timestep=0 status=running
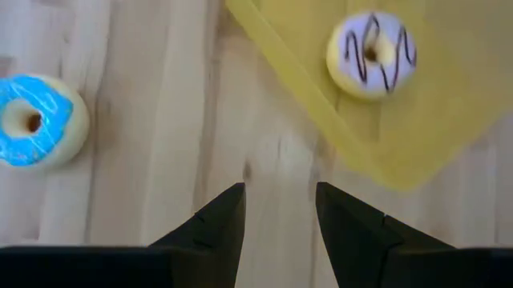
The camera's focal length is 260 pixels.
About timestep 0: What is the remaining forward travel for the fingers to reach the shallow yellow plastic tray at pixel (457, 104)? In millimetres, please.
171 mm.
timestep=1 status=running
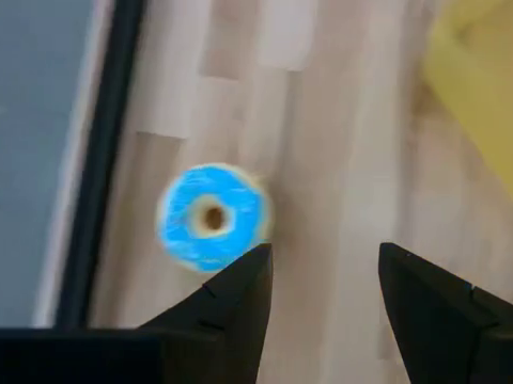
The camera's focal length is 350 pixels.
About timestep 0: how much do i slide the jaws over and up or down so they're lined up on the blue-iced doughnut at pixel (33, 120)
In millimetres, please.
Left: 203 mm, up: 1 mm.
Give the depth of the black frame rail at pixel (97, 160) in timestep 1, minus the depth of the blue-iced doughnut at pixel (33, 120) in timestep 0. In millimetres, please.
43 mm.
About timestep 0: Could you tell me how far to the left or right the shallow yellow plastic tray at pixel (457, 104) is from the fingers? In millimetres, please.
Right: 197 mm.
